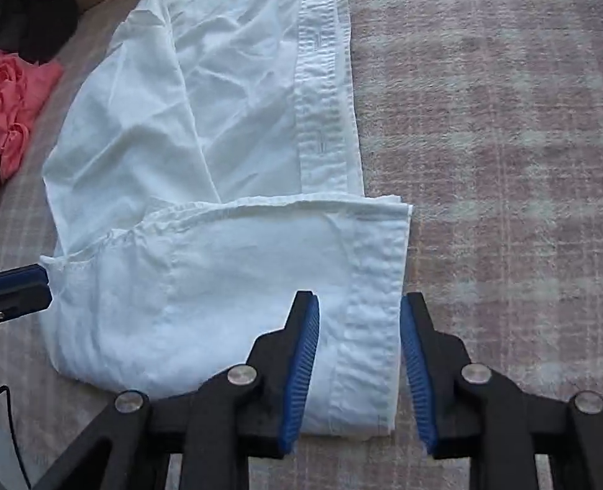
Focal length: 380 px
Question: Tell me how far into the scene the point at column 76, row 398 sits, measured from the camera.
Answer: 22.9cm

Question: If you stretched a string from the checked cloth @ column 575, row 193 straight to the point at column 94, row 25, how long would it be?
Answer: 54.3cm

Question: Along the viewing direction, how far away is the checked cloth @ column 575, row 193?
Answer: 14.7cm

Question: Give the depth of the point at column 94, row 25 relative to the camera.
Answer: 38.9cm

